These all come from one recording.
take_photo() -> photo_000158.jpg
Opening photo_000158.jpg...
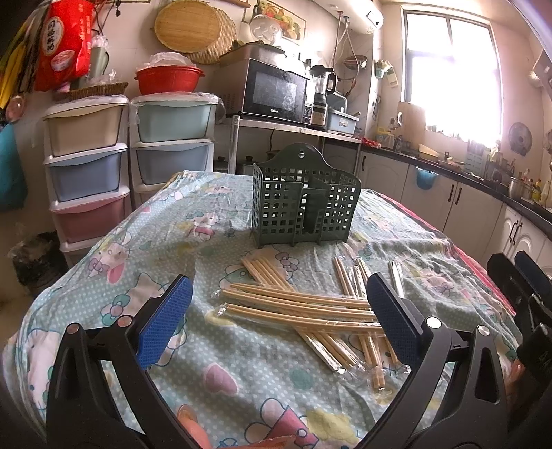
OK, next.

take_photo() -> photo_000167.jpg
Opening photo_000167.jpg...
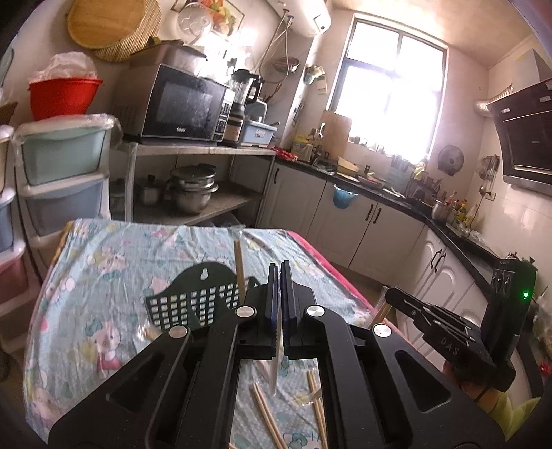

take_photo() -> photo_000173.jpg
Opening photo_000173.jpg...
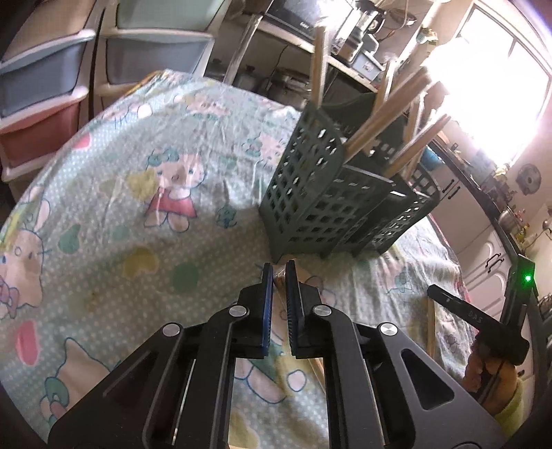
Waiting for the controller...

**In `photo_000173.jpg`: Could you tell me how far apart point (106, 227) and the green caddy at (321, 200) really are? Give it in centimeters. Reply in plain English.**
~17.1 centimetres

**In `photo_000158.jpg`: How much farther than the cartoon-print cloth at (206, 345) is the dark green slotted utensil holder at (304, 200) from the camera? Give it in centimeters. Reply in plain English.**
It's 17.2 centimetres deeper.

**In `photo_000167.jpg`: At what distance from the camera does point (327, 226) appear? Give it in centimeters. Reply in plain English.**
Maybe 157.5 centimetres.

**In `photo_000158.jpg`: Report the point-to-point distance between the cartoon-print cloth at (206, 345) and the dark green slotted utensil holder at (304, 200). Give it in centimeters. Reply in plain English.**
Around 24.9 centimetres.

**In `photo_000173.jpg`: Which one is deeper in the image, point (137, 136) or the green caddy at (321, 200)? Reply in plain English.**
Probably point (137, 136).

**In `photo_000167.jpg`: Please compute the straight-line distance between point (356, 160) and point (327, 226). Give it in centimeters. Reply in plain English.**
Somewhere around 78.3 centimetres.

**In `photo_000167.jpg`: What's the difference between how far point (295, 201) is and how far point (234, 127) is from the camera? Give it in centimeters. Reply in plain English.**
It's 60.8 centimetres deeper.

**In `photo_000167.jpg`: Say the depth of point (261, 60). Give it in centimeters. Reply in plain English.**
139.5 centimetres, roughly.

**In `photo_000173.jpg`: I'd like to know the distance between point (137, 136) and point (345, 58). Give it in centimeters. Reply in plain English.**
I'd say 101.7 centimetres.

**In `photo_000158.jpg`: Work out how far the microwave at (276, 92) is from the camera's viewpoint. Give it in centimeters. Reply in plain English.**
That's 87.0 centimetres.

